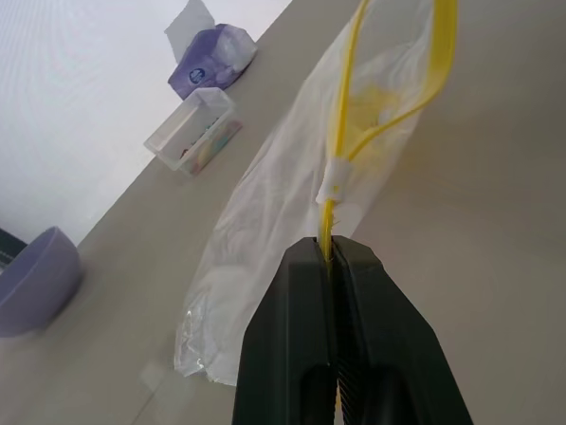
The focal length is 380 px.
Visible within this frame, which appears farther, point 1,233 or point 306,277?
point 1,233

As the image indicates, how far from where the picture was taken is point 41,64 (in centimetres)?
71.6

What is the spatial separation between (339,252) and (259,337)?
0.095ft

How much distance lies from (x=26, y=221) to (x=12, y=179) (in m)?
0.086

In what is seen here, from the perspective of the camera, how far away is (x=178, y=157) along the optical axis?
0.514m

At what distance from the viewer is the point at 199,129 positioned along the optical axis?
51.9 cm

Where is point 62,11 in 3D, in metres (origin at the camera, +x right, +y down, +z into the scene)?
(-0.406, -0.369, 0.706)

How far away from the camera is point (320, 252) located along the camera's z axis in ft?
0.284

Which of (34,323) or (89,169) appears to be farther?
(89,169)

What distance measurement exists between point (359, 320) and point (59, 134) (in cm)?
85.4

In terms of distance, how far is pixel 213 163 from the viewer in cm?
44.5

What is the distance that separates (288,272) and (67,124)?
835 millimetres

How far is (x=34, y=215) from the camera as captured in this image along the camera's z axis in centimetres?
77.8

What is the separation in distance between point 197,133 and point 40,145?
436mm

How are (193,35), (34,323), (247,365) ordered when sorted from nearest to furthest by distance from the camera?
(247,365) → (34,323) → (193,35)

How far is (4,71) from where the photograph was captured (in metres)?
0.697

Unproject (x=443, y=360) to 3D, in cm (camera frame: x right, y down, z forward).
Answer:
(2.6, 2.4, 6.1)

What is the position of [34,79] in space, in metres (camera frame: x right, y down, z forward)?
(-0.466, -0.250, 0.719)

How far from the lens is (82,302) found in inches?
17.68

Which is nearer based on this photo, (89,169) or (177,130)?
(177,130)

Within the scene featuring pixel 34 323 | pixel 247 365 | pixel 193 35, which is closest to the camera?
pixel 247 365

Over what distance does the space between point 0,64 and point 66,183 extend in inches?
9.31

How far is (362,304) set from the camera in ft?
0.219
